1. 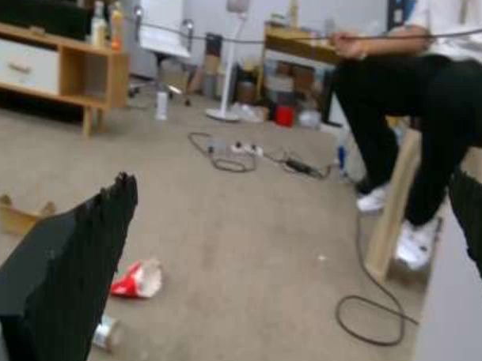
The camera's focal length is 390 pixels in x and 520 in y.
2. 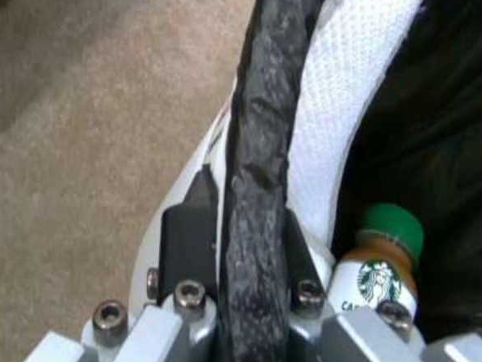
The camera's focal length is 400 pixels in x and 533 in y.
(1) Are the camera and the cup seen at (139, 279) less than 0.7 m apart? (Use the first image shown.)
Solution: nope
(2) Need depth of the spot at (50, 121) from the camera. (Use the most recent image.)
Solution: Approximately 0.49 m.
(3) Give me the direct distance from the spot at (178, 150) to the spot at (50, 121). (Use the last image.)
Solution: Just about 0.17 m.
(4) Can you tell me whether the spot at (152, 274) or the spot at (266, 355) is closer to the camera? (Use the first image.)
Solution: Closer: the spot at (266, 355)
